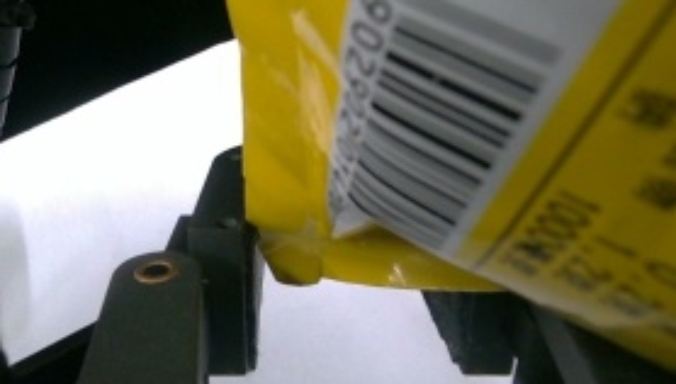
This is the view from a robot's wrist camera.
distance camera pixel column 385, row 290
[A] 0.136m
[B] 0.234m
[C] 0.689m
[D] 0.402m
B
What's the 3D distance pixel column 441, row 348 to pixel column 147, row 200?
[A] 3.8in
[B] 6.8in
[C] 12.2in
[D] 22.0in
B
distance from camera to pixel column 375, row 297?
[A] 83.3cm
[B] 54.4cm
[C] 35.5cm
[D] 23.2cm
D
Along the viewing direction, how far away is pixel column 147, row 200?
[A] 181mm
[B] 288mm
B
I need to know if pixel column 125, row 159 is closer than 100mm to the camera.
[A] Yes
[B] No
B
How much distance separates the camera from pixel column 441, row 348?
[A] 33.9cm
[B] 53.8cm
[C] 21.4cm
C
